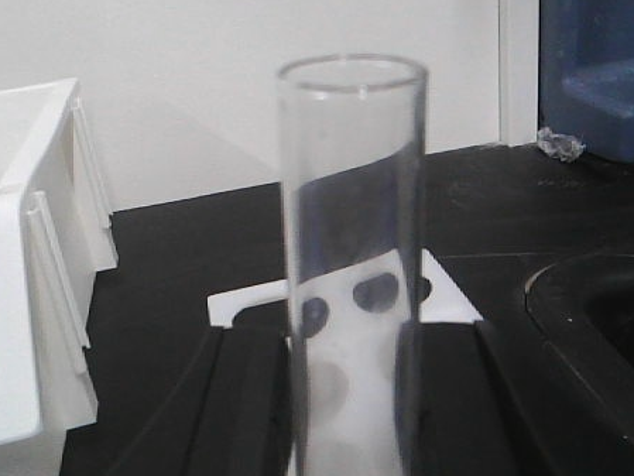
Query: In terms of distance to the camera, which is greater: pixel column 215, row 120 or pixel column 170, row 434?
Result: pixel column 215, row 120
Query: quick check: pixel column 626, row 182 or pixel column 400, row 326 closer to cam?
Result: pixel column 400, row 326
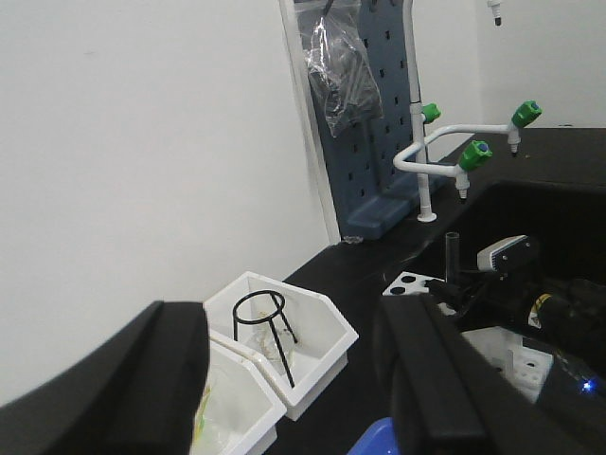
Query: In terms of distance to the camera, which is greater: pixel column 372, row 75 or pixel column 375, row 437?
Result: pixel column 372, row 75
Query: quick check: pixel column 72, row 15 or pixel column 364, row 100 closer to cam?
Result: pixel column 72, row 15
